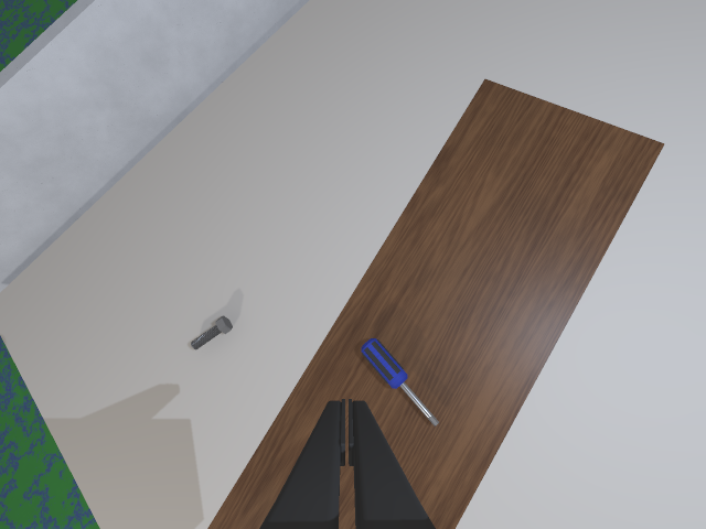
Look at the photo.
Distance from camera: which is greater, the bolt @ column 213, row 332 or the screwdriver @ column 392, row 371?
bolt
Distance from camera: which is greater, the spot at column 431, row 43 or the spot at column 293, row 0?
spot at column 293, row 0
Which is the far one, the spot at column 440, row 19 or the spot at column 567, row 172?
spot at column 440, row 19
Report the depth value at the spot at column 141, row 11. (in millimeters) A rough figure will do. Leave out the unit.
435
